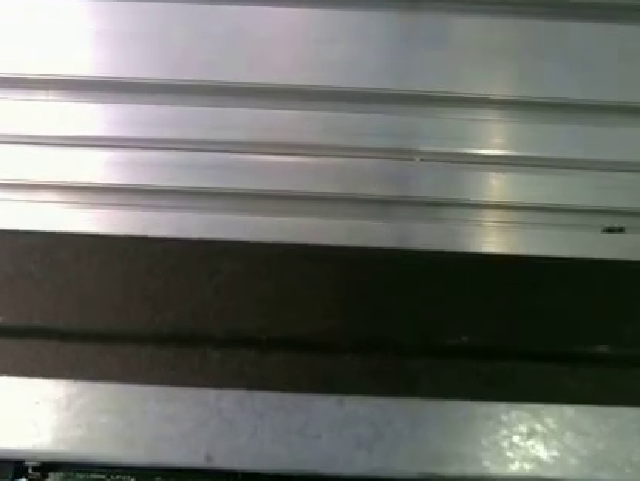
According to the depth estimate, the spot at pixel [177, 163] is 23.1cm from the camera.
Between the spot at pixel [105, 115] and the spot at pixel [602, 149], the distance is 18.8cm.
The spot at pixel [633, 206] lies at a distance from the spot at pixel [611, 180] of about 1.3cm.
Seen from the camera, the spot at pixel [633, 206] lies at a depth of 24.3cm.
